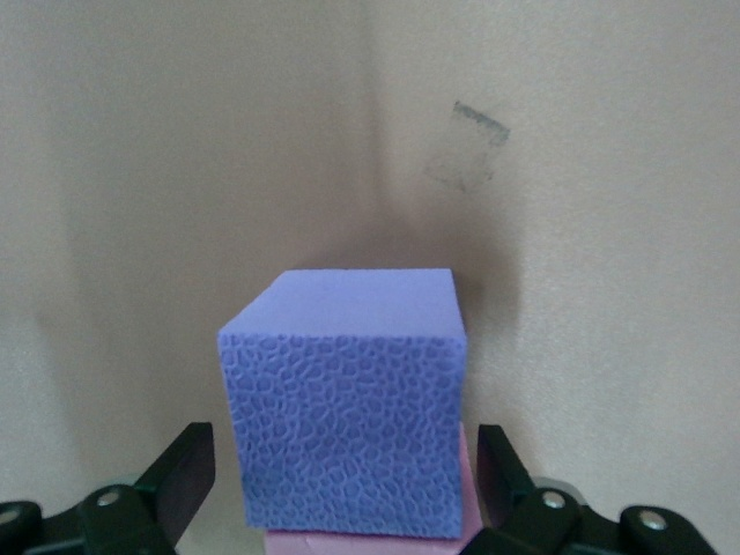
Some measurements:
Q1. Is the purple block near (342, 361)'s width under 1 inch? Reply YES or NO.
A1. NO

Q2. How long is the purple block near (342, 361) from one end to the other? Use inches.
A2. 3.1

